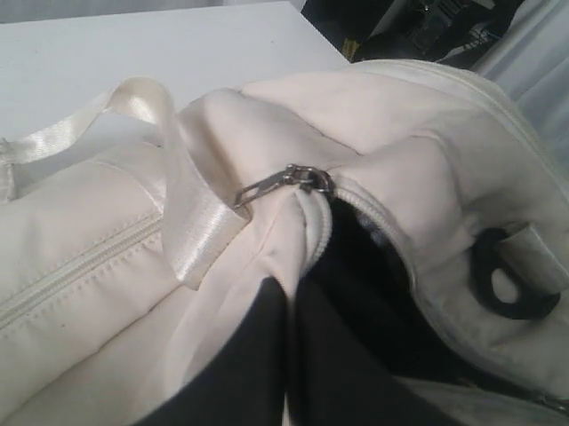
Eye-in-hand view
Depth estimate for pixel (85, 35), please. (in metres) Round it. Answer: Pixel (85, 35) sits about 0.41 metres away.
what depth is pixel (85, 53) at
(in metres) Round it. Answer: Close to 0.40 metres.
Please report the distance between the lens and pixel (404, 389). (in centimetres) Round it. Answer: 7 centimetres or so.
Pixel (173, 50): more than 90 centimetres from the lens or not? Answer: nope
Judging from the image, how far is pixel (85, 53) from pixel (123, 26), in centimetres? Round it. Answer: Around 7 centimetres.
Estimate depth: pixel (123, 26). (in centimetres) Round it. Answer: Pixel (123, 26) sits about 44 centimetres away.
